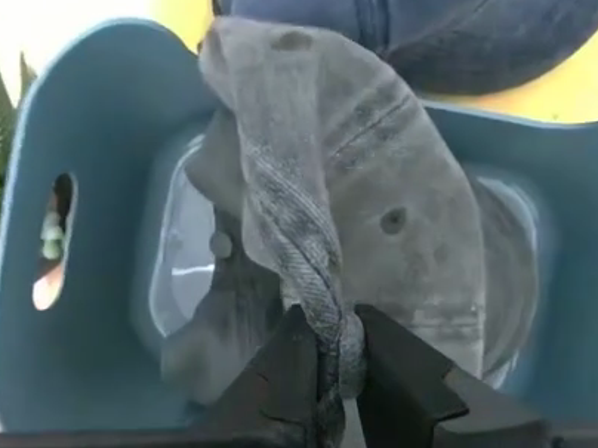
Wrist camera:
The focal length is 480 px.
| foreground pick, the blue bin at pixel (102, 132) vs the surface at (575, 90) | blue bin at pixel (102, 132) |
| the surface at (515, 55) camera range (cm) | 25.1 |
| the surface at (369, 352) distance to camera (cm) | 8.4 |
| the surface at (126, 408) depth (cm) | 23.1 |
